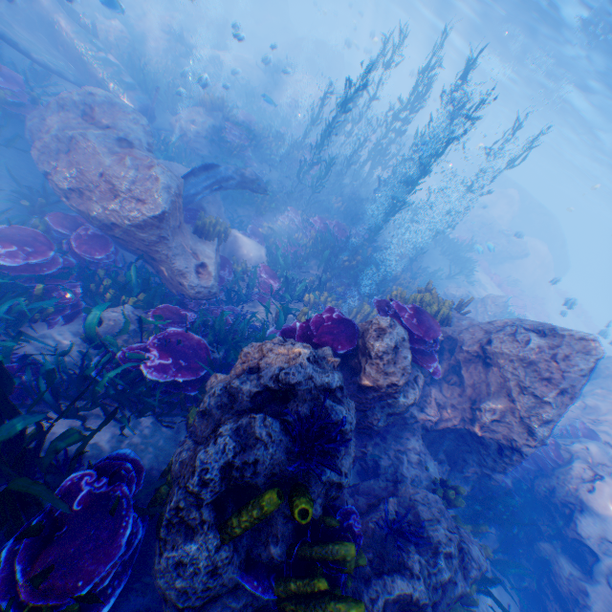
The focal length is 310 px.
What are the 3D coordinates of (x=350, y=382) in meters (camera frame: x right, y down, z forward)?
(0.69, 1.19, 4.71)

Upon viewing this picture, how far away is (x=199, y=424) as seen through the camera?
3375mm

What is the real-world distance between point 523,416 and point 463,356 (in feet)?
5.24

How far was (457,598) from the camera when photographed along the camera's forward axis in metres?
3.90

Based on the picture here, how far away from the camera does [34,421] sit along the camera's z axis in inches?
114

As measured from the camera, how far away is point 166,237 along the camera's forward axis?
6.61m

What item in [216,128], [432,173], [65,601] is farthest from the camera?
[432,173]

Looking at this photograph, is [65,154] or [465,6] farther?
[465,6]

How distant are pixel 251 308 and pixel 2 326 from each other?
520 cm

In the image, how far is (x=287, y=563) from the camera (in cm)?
288

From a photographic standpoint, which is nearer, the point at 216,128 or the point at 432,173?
the point at 216,128

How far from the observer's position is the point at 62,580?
7.19ft

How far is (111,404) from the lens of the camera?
4629mm

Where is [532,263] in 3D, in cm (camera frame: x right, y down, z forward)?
(2103, -396, 2845)

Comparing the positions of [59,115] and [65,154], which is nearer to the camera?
[65,154]

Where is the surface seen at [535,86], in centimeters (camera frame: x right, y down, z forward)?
(2017, -1933, 2695)

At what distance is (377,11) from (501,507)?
63.1 m

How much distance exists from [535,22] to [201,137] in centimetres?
2057

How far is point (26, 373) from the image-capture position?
4379 millimetres

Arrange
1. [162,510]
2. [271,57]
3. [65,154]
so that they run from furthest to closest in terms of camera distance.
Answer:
[271,57] > [65,154] > [162,510]

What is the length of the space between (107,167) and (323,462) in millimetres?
7251

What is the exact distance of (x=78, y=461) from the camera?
319 cm

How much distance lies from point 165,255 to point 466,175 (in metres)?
43.7
